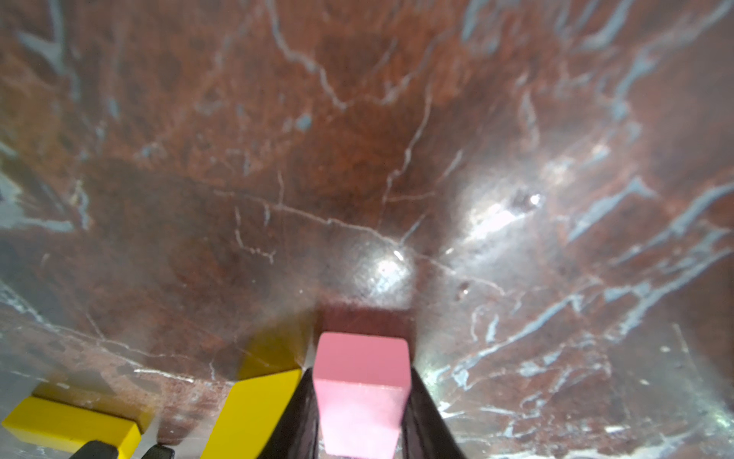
> Who's farther from the camera here, the pink block located at (361, 396) or the spot at pixel (462, 384)?
The spot at pixel (462, 384), I'd say.
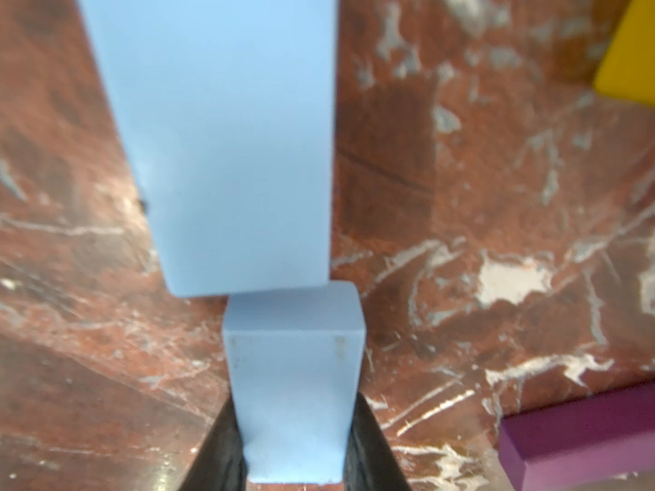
> Who's farther from the camera here, the light blue block located at (293, 390) or the purple block located at (605, 433)?
The purple block, I'd say.
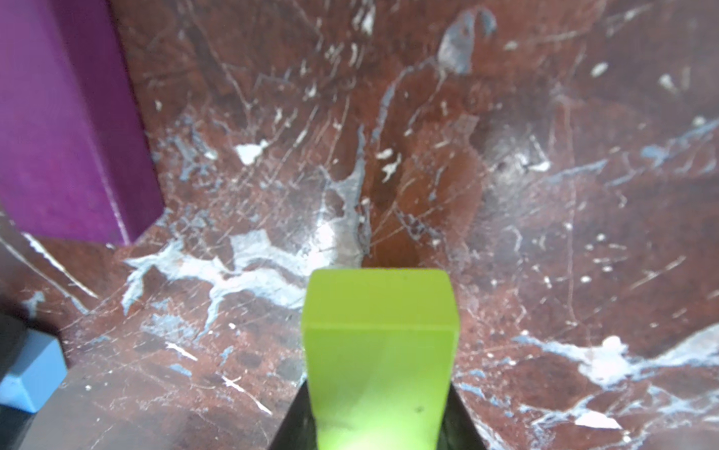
> Who's farther from the camera here, the spot at pixel (480, 442) or the spot at pixel (539, 432)?
The spot at pixel (539, 432), I'd say.
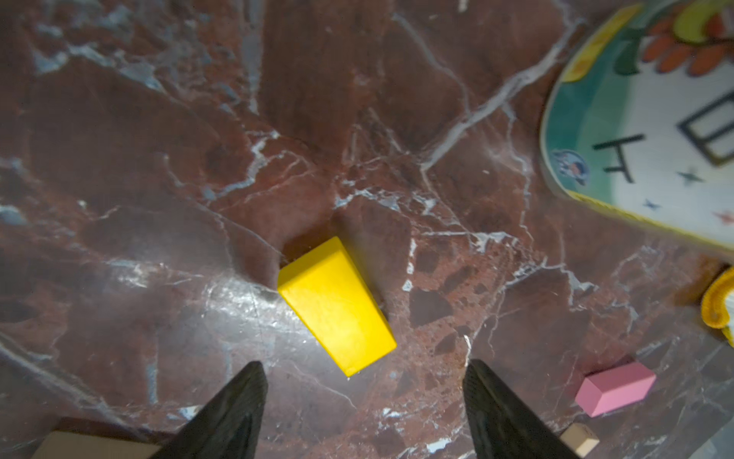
> Who's farther from the camera here, the yellow block located at (335, 306) or the pink block located at (614, 387)?
The pink block, I'd say.
